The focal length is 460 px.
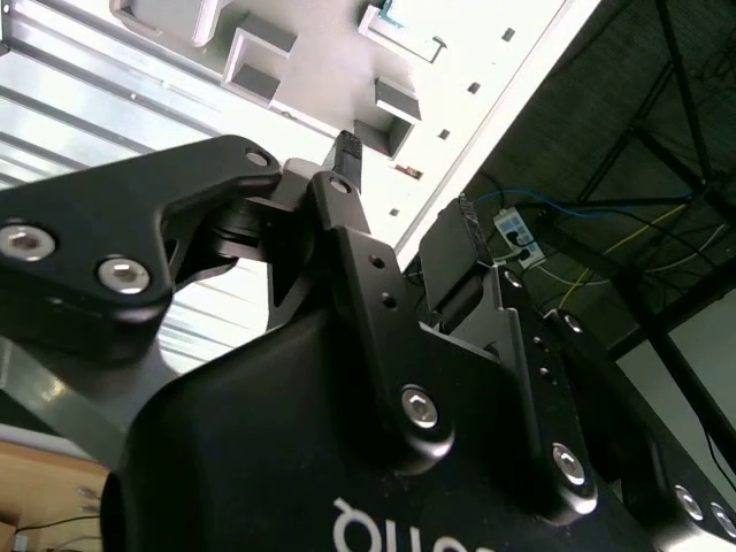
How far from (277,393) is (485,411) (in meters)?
0.041

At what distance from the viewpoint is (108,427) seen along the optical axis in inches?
2.40

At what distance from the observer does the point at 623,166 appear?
1.250 metres

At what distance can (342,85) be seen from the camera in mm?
324

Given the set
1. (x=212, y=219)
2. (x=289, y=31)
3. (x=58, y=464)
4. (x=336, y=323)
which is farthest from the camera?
(x=58, y=464)

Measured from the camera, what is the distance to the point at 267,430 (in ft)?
0.207

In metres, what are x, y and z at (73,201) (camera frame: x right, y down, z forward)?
(-0.046, -0.011, 0.071)

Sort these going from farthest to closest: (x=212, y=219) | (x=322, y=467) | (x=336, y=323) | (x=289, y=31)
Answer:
1. (x=289, y=31)
2. (x=212, y=219)
3. (x=336, y=323)
4. (x=322, y=467)

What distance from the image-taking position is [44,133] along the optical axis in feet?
1.158

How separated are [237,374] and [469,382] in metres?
0.047

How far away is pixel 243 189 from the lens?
0.339ft

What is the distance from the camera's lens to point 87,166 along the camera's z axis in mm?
372

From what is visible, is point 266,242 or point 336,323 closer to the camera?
point 336,323

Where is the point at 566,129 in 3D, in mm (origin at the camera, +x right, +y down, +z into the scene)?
(532, -384, 1199)

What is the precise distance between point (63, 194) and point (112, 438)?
39mm

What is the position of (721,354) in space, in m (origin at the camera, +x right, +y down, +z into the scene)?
(0.883, 0.199, 1.116)

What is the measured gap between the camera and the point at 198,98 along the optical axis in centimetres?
33.6

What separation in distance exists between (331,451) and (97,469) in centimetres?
117.0

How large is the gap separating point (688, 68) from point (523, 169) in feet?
1.451

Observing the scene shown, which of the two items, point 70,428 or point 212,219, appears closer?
point 70,428

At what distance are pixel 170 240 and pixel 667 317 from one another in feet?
4.618

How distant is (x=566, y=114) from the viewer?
1.175 meters

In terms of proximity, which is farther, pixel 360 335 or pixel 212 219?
pixel 212 219
